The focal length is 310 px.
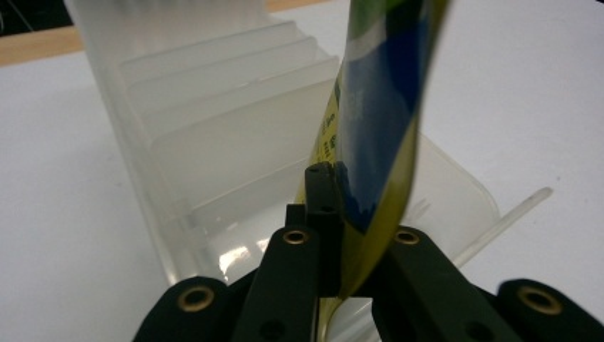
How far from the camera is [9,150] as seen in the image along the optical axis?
0.706 feet

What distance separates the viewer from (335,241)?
8.1cm

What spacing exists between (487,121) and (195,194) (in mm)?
249

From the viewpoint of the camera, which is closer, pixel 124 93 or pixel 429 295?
pixel 429 295

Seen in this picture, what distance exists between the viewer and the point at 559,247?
19.7cm

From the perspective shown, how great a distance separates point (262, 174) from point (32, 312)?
0.138 meters

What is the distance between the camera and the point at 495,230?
200 mm

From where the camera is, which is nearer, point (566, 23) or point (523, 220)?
point (523, 220)

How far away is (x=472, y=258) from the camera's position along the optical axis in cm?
18.8

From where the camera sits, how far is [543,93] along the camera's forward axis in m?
0.303

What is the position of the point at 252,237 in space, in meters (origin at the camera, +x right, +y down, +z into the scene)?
(-0.029, 0.039, 0.184)

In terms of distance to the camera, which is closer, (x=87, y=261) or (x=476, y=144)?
(x=87, y=261)

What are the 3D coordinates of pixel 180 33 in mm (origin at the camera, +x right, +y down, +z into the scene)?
(-88, -99, 222)

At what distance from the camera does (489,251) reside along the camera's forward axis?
192 millimetres

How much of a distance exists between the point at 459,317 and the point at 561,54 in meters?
0.438

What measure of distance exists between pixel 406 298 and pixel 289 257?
2.4 centimetres

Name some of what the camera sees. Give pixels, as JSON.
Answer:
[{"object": "pouch", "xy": [378, 128]}]

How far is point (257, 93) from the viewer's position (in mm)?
181
